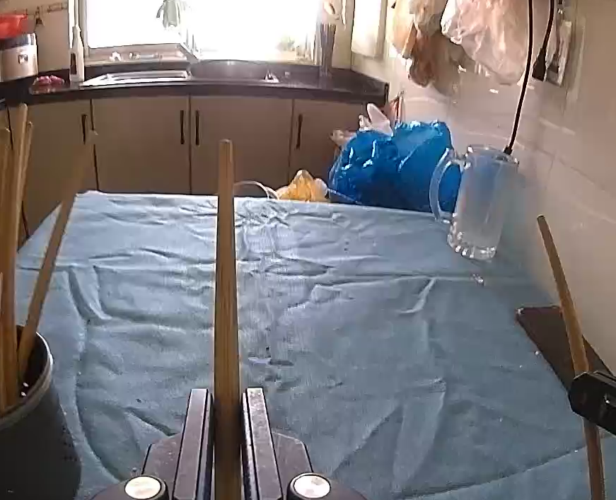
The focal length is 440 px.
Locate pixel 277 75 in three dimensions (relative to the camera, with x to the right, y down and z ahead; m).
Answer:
(-0.104, -0.734, 1.725)

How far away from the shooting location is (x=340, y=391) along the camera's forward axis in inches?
13.73

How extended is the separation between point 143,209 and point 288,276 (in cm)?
26.2

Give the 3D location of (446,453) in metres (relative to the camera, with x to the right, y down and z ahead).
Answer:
(0.114, 0.153, 0.302)

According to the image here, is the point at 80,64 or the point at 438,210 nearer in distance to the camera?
the point at 438,210

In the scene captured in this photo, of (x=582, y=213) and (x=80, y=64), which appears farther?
(x=80, y=64)

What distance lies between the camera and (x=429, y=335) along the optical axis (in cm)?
43.5

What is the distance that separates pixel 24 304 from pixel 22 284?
0.130 feet

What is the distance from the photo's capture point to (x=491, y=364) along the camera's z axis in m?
0.41

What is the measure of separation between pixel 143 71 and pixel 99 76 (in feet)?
0.72

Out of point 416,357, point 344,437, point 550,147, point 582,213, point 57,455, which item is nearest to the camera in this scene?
point 57,455

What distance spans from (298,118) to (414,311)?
121.5 centimetres

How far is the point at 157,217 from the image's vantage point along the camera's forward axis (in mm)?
588

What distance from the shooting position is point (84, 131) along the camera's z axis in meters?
1.43

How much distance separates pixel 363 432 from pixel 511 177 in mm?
445

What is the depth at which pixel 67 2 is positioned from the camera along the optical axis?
1.61 metres

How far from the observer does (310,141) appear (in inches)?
62.49

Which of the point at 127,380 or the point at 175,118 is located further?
the point at 175,118

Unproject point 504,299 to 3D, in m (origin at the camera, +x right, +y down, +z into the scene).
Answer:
(0.259, 0.058, 0.524)

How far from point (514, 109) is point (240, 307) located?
707 mm

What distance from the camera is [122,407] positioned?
0.29m

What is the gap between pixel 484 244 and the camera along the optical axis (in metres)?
0.62

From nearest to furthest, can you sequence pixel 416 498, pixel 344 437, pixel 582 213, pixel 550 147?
1. pixel 416 498
2. pixel 344 437
3. pixel 582 213
4. pixel 550 147
